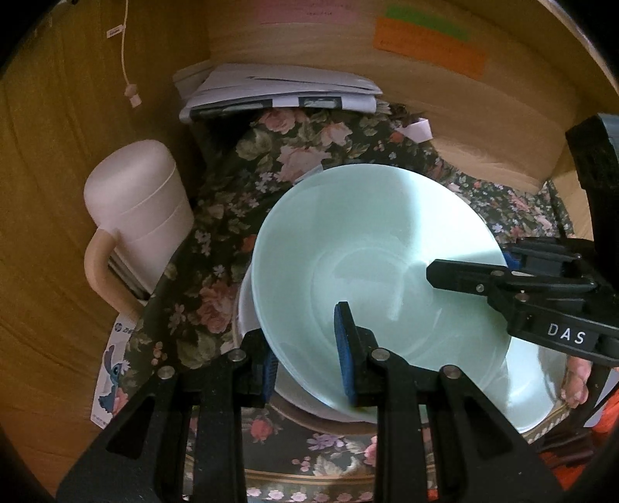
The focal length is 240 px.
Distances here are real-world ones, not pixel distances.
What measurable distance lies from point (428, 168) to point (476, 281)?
27.2cm

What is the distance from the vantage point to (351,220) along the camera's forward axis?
143 millimetres

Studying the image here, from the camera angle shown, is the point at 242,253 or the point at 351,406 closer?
the point at 351,406

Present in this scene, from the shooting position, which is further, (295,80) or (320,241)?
(295,80)

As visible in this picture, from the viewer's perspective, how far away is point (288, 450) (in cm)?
13.0

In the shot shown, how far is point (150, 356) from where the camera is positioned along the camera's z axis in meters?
0.129

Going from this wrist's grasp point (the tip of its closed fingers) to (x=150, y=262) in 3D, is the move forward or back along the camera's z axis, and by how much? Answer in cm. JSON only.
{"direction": "forward", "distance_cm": 2.5}

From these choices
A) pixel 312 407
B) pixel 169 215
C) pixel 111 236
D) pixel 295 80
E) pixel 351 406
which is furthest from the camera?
pixel 295 80

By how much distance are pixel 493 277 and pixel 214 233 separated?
227 millimetres

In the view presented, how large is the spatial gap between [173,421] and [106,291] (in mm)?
119

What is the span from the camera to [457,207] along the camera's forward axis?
0.420ft

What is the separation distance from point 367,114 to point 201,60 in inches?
10.33

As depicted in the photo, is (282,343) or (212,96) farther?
(212,96)

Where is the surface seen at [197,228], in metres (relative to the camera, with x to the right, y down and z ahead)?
(-0.097, -0.019, 0.190)

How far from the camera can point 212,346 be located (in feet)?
0.633

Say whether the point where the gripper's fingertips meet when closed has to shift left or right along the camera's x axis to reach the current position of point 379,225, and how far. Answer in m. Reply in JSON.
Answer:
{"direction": "right", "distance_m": 0.045}

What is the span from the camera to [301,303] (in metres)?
0.120

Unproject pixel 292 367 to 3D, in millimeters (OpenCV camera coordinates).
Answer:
(-6, 42, 77)

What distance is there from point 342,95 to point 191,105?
15.5 centimetres

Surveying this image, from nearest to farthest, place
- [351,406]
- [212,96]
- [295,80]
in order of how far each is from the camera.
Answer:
1. [351,406]
2. [212,96]
3. [295,80]

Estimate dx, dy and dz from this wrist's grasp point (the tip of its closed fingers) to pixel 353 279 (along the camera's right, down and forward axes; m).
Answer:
(0.026, -0.017, 0.009)

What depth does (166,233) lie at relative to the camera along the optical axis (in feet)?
0.505

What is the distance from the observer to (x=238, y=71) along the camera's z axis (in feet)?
0.783

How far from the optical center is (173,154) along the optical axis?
230 mm

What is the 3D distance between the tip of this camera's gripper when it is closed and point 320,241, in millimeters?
41

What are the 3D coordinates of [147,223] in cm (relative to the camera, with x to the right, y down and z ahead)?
(-11.2, -1.8, 13.6)

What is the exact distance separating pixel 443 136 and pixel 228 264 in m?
0.419
